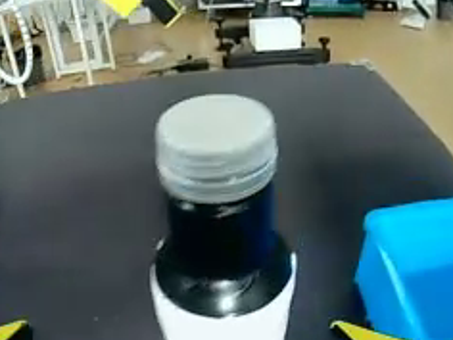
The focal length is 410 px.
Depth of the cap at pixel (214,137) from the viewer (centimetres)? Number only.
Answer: 12.9
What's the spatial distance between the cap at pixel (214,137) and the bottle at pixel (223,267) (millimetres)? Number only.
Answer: 50
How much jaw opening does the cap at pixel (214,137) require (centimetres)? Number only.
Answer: 3.9
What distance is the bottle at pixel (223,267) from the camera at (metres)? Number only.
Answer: 0.148
